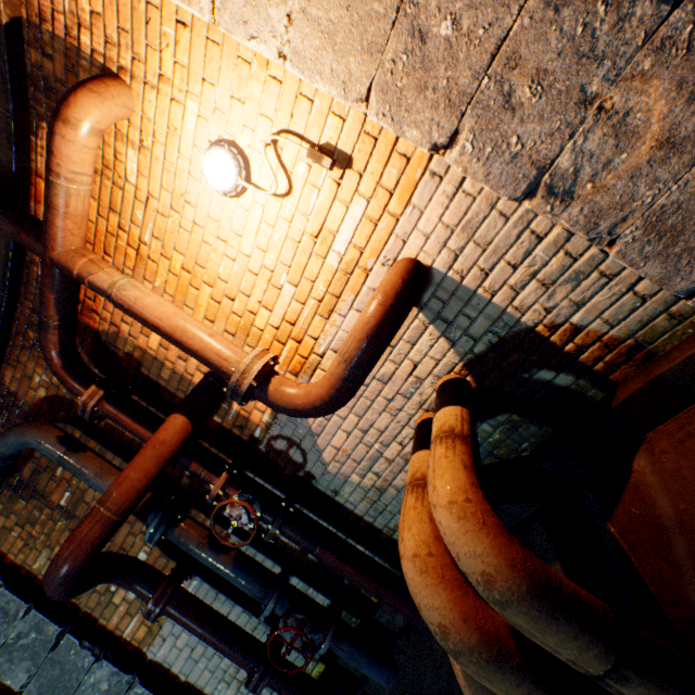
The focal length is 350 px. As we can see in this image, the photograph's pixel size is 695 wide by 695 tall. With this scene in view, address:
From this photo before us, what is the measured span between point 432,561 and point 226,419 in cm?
200

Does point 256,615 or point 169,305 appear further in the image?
point 256,615

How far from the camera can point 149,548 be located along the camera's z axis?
10.6 feet

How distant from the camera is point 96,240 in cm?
258

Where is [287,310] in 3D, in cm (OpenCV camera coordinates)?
(-40, -25, 233)

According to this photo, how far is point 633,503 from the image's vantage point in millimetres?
1750

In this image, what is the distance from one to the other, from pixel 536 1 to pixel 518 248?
34.7 inches

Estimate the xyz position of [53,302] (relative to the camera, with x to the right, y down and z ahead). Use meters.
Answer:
(-2.00, -0.31, 2.37)

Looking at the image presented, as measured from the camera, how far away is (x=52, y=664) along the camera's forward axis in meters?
3.12

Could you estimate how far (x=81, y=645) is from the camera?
10.3 feet

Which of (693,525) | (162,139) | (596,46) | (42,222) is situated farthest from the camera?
(42,222)

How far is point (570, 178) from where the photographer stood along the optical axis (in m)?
1.32

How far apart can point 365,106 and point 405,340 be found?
1.22 metres

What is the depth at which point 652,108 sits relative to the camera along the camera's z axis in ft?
3.72

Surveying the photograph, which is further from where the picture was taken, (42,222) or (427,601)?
(42,222)

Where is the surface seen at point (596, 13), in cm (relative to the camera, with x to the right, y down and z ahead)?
(77, -103, 107)

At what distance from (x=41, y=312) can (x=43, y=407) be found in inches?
50.9

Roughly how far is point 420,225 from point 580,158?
717mm

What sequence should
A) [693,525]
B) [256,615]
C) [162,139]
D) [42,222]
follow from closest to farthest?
[693,525] → [162,139] → [42,222] → [256,615]

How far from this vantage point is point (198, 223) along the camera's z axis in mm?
2273

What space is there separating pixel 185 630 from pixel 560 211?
441 centimetres

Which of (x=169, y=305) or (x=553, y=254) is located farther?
(x=169, y=305)

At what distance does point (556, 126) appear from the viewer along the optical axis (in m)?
1.25
